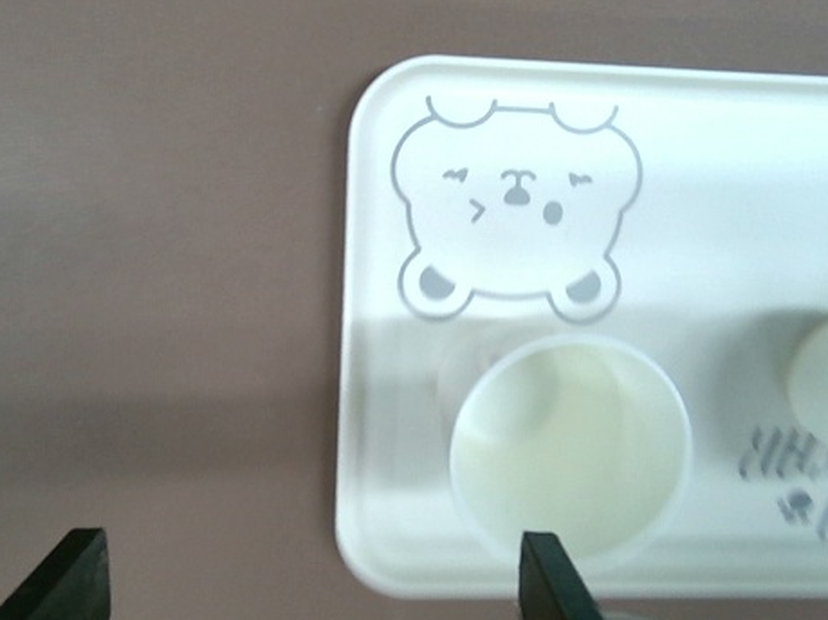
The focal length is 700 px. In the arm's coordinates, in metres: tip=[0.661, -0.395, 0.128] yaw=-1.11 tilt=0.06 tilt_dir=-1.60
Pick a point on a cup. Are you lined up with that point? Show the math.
Cup: pixel (570, 431)
Spot straight below the gripper: (315, 416)
Offset right in the image: about 0.109 m
Offset up in the image: about -0.010 m
Image right, in the arm's axes = (cos(yaw), sin(yaw)) = (cos(-1.11), sin(-1.11)) = (0.445, -0.896)
Image up, in the arm's axes = (-sin(yaw), cos(yaw)) = (0.896, 0.445)
Move = offset right * image right + offset up * image up = 0.109 * (0.445, -0.896) + (-0.010) * (0.896, 0.445) = (0.040, -0.102) m
New position = tip + move = (0.661, -0.395) + (0.040, -0.102) = (0.701, -0.497) m
Length of the move = sqrt(0.040^2 + (-0.102)^2) = 0.110 m
Lined up (within 0.02 m)? 0.110 >= 0.02, so no
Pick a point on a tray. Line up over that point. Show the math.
Tray: pixel (731, 211)
Spot straight below the gripper: (315, 416)
Offset right in the image: about 0.176 m
Offset up in the image: about 0.081 m
Image right, in the arm's axes = (cos(yaw), sin(yaw)) = (cos(-1.11), sin(-1.11)) = (0.445, -0.896)
Image up, in the arm's axes = (-sin(yaw), cos(yaw)) = (0.896, 0.445)
Move = offset right * image right + offset up * image up = 0.176 * (0.445, -0.896) + 0.081 * (0.896, 0.445) = (0.151, -0.122) m
New position = tip + move = (0.661, -0.395) + (0.151, -0.122) = (0.812, -0.517) m
Length of the move = sqrt(0.151^2 + (-0.122)^2) = 0.194 m
Lined up already (within 0.02 m)? 0.194 >= 0.02, so no
